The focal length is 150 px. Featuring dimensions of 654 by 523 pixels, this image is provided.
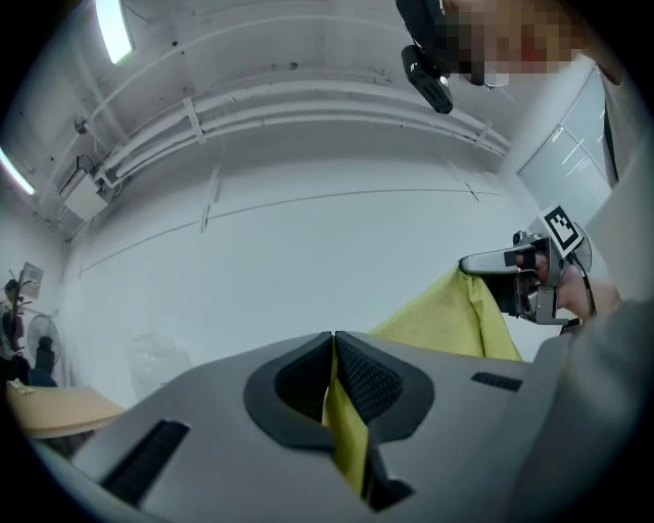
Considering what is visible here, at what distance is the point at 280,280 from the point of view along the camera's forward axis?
78.6 centimetres

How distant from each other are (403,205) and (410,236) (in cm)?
27.8

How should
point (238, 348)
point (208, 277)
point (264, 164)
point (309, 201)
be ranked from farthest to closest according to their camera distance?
1. point (264, 164)
2. point (309, 201)
3. point (208, 277)
4. point (238, 348)

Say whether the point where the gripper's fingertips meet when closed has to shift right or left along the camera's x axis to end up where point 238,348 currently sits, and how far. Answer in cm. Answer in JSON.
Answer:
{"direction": "left", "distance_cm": 45.3}

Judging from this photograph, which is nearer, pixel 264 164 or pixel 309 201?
pixel 309 201

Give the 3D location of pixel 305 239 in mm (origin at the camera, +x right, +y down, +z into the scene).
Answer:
(-143, -120, 893)

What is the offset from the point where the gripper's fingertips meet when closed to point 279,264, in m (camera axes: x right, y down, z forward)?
(-0.281, -0.031, 0.712)

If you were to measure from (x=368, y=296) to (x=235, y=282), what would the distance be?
71.9cm

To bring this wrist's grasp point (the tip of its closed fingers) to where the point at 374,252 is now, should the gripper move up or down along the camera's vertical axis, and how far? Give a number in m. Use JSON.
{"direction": "up", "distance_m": 0.095}

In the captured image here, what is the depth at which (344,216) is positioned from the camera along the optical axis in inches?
38.60

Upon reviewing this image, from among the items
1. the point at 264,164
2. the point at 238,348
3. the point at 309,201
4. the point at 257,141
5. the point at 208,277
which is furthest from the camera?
the point at 257,141

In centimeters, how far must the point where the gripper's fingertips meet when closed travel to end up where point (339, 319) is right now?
65.9

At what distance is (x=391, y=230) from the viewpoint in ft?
3.141

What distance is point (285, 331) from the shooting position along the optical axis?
687mm

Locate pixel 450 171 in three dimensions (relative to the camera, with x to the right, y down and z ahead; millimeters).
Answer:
(1447, -1069, 1416)

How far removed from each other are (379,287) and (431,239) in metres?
0.550

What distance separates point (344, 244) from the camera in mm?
893

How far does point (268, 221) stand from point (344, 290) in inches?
25.24

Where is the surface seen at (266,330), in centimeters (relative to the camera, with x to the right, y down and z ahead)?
(-30.7, 34.3, 68.1)

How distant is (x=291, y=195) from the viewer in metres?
1.035

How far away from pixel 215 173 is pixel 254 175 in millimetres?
400

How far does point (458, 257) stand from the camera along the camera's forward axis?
905mm

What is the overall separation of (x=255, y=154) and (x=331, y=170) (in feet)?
2.602

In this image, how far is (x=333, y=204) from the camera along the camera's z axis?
1.017 metres

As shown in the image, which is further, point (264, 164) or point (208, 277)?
point (264, 164)

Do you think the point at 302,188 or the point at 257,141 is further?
the point at 257,141

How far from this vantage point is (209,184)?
102.5 centimetres
